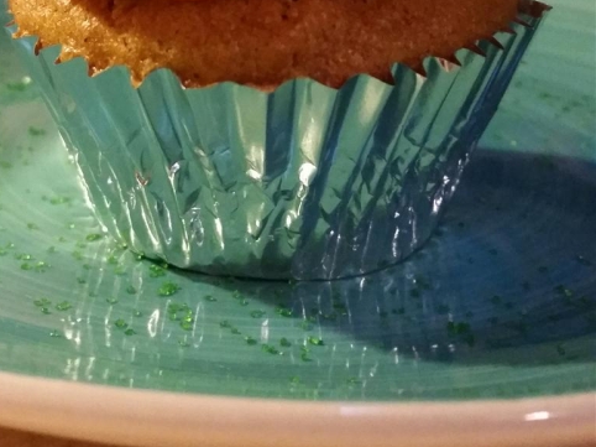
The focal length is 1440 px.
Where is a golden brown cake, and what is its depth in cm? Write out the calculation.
Pixel: (276, 22)
Edge pixels: (24, 34), (513, 8)
Size in the image = √((513 - 24)² + (34 - 8)²) = 490 px
Physical size ≈ 6.7 cm
Distance = focal length · physical size / size in the image = 1440 · 6.7 / 490 = 19.7 cm
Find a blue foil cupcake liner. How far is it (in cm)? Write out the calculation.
Pixel: (277, 159)
Edge pixels: (80, 170), (474, 144)
Size in the image = √((474 - 80)² + (170 - 144)²) = 395 px
Physical size ≈ 5.7 cm
Distance = focal length · physical size / size in the image = 1440 · 5.7 / 395 = 20.8 cm
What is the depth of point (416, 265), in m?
0.212
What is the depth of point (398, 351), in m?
0.185
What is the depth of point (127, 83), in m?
0.197
